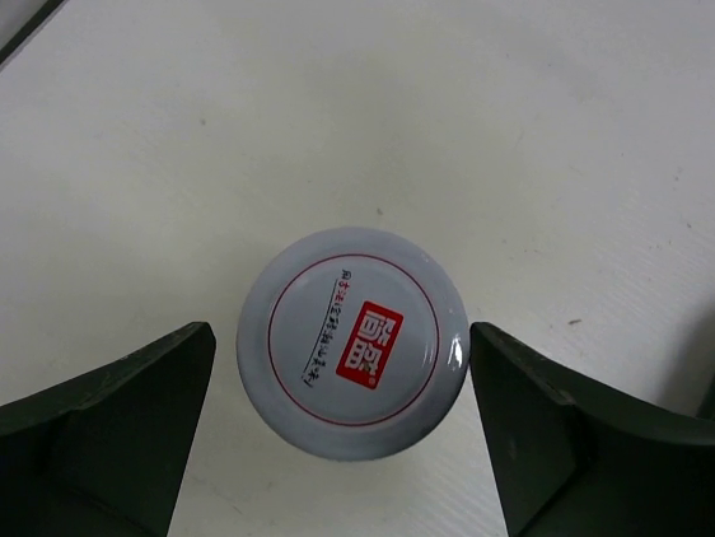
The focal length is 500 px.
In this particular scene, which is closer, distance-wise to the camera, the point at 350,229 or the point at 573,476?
the point at 573,476

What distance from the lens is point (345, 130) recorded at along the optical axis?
0.803 ft

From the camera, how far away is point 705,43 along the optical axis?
0.836 feet

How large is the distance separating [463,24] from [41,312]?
0.250 meters

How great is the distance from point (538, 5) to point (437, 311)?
8.28 inches

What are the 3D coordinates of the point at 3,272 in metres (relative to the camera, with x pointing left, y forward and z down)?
(0.167, 0.230, 0.002)

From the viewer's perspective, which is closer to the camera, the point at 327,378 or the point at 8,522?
the point at 8,522

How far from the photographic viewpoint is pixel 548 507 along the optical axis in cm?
9.0

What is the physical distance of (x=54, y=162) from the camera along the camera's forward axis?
0.242 meters

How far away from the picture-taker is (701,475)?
4.9 centimetres

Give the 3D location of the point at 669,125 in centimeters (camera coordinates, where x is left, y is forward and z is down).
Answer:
(-15.4, 24.5, -7.1)

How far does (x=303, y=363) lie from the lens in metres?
0.127

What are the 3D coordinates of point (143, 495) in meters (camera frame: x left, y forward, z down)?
(0.046, 0.104, 0.049)

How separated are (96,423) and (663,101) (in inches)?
11.00

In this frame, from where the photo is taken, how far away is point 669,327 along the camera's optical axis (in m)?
0.224

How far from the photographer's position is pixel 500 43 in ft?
0.836

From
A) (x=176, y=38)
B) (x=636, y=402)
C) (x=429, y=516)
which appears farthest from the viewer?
(x=176, y=38)

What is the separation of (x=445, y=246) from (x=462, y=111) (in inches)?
2.74

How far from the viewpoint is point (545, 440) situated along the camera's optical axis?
91 millimetres

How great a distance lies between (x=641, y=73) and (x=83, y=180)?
283mm

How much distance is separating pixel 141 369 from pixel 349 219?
0.144 metres

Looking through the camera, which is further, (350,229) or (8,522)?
(350,229)

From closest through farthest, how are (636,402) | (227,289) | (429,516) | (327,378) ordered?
(636,402) → (327,378) → (429,516) → (227,289)
